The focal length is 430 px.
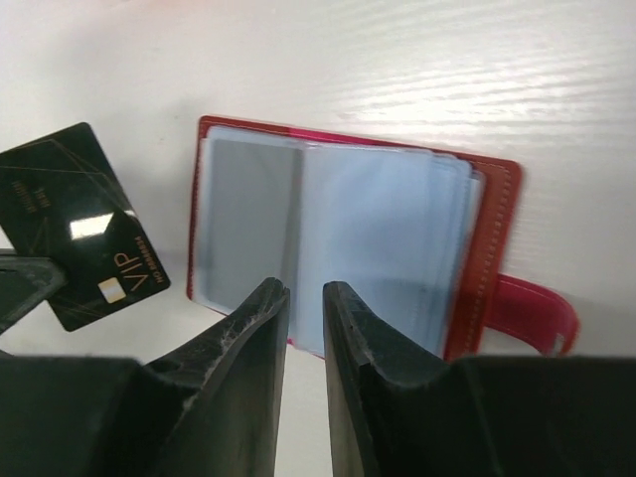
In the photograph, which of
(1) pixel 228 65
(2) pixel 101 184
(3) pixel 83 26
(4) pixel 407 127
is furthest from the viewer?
(3) pixel 83 26

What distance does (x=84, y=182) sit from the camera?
188 millimetres

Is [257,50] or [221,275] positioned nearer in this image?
[257,50]

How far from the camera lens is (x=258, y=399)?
3.31 inches

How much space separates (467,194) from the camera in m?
0.157

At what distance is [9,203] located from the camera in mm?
182

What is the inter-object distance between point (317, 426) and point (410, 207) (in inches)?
4.88

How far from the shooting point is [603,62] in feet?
0.437

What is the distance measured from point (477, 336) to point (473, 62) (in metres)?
0.101

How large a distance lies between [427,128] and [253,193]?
85 mm

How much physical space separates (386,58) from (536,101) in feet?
0.193

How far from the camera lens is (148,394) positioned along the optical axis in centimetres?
3.7

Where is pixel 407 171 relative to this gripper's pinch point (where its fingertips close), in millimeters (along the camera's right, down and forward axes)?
(39, -43, 14)

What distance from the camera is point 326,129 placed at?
0.189 m

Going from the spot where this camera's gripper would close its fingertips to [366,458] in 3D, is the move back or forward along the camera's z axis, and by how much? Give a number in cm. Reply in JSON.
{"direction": "back", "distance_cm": 8.5}

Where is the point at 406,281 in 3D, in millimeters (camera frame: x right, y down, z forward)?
(35, 17, 169)

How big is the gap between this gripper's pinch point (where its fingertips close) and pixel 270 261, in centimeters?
5.6

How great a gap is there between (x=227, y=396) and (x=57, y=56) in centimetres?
32.6

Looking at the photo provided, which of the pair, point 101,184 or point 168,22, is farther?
point 168,22

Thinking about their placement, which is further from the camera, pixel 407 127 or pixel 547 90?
pixel 407 127

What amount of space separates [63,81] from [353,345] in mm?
303

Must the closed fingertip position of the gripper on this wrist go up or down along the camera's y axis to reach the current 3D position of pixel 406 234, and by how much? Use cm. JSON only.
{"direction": "up", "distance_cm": 1.9}

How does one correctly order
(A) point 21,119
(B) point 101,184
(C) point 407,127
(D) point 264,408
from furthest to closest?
(A) point 21,119 → (B) point 101,184 → (C) point 407,127 → (D) point 264,408

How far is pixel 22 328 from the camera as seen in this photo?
0.378m

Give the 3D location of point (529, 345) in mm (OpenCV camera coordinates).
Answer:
(76, 39, 155)

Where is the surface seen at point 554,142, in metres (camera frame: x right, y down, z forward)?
(0.079, -0.032, 0.144)

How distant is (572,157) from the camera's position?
141 mm
